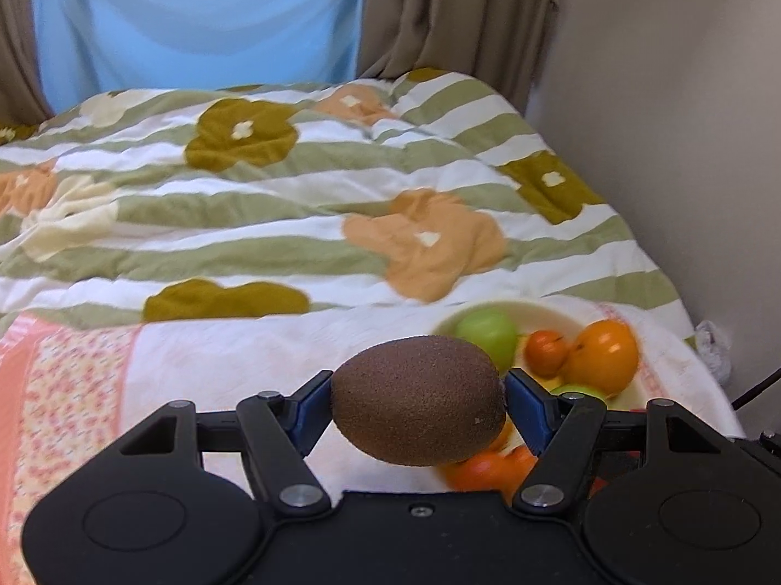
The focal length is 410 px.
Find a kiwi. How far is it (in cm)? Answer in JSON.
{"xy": [421, 401], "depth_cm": 13.0}
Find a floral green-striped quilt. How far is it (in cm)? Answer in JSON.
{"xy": [247, 201], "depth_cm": 67.2}
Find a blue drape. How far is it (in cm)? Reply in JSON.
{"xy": [214, 3], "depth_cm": 93.9}
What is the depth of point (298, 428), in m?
0.112
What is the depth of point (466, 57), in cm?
113.1
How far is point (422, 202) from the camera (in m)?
0.759
